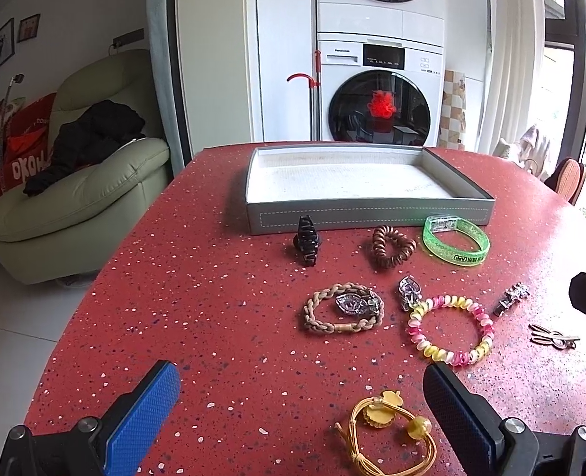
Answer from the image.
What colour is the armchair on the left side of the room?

The armchair is a pale green.

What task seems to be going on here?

Sorting hair accessories and bracelets, probably into the tray.

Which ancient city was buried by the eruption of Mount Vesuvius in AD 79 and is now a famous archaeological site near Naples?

Pompeii was buried by that eruption.

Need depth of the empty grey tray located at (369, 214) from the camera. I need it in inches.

Around 11.4 inches

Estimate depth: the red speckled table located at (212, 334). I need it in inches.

Around 7.6 inches

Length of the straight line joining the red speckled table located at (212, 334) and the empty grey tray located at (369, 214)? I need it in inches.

Around 7.5 inches

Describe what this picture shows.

Several hair accessories and bracelets lie scattered on a red speckled table in front of an empty tray, with gripper fingers at the bottom edge and a washing machine and an armchair in the background.

